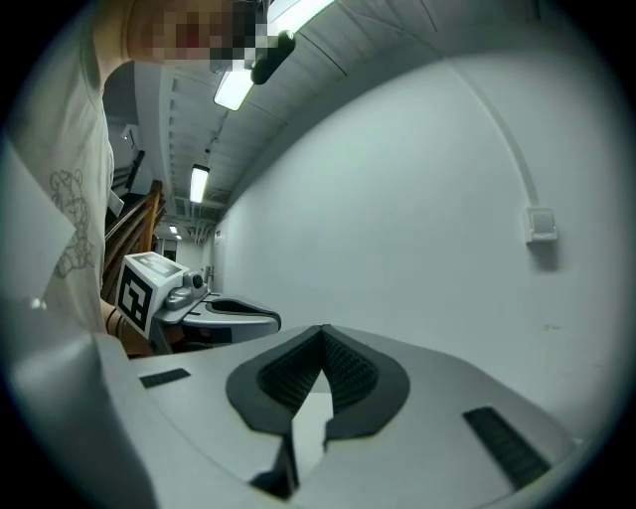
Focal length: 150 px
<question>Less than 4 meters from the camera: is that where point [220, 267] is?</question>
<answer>yes</answer>
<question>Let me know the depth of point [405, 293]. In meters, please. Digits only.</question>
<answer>0.424</answer>
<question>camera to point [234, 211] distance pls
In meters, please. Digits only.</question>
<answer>2.017</answer>
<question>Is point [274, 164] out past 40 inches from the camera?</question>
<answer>yes</answer>
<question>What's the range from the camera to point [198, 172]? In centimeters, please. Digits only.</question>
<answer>131.6</answer>
